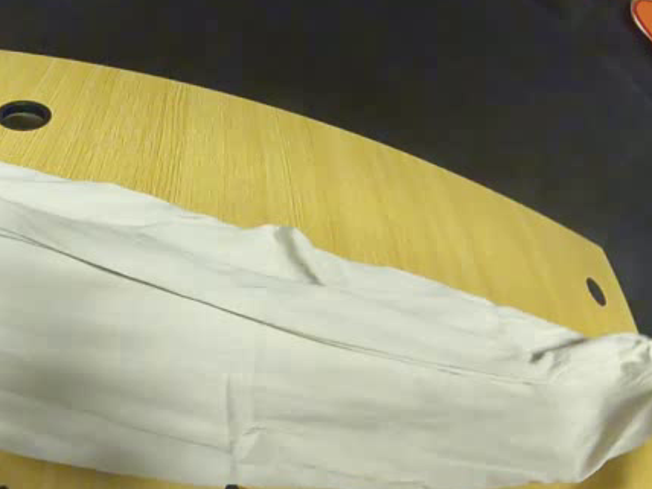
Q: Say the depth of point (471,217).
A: 66.6 cm
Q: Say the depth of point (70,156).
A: 38.7 cm
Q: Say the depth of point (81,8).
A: 43.3 cm
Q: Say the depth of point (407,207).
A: 58.9 cm
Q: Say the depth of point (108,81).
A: 50.0 cm
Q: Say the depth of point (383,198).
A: 57.4 cm
